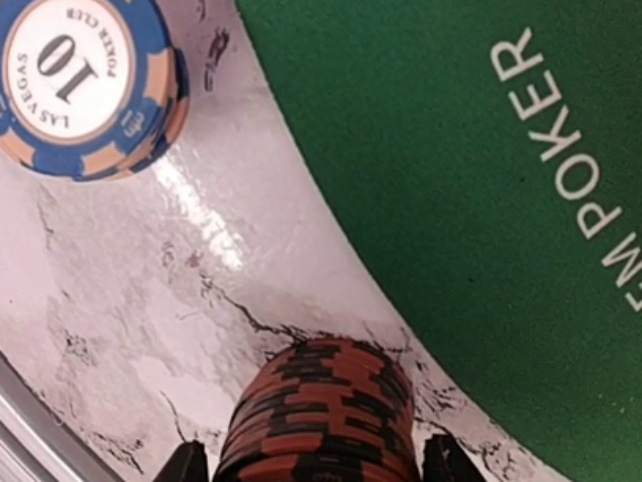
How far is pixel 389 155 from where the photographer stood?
10.7 centimetres

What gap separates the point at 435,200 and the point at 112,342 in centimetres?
8.4

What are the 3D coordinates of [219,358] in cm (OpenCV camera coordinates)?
(-2.4, 2.8, 12.6)

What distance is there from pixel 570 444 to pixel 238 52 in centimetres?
12.6

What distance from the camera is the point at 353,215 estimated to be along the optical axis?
0.111 metres

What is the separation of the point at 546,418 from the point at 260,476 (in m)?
0.078

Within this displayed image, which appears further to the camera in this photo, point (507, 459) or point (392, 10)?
point (507, 459)

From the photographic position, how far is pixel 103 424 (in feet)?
0.444

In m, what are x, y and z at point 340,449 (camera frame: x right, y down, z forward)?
(0.003, 0.034, 0.085)

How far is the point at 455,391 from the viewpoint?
0.125 meters

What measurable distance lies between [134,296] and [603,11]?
12.2 centimetres

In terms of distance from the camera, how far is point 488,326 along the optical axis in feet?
0.383

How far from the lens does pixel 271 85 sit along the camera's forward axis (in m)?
0.104

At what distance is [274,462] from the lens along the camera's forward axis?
84 millimetres

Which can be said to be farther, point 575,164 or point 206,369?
point 206,369

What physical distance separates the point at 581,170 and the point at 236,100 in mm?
74

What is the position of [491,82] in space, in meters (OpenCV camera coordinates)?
(0.034, -0.031, 0.101)

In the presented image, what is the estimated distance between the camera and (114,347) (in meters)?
0.127

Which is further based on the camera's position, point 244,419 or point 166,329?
point 166,329

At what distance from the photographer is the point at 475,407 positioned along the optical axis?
0.415ft

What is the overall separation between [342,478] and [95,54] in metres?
0.081
